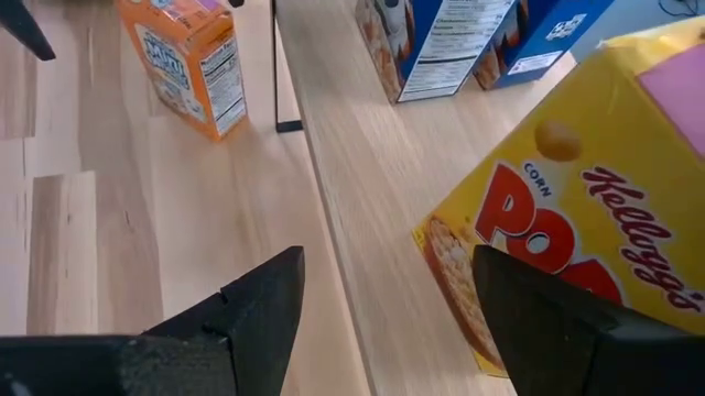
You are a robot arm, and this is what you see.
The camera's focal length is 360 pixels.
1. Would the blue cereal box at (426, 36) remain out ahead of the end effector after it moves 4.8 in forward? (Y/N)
N
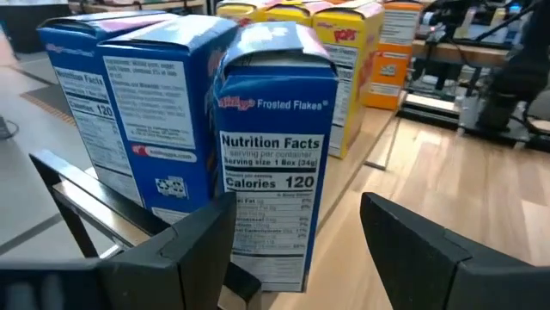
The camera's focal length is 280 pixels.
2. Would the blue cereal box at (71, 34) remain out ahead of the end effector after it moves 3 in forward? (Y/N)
N
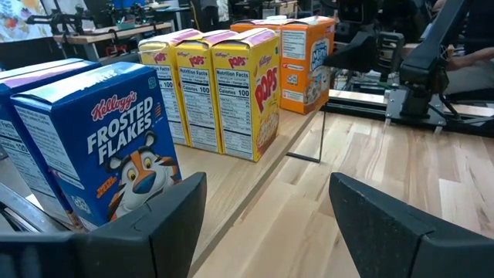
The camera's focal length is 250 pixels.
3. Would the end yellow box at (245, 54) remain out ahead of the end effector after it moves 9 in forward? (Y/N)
N
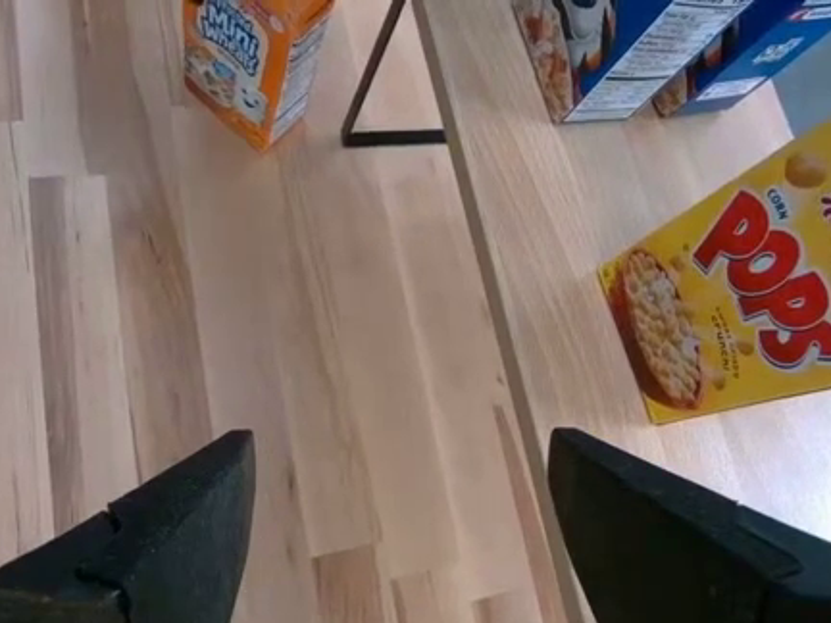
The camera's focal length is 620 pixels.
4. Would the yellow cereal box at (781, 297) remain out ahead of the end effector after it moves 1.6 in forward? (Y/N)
Y
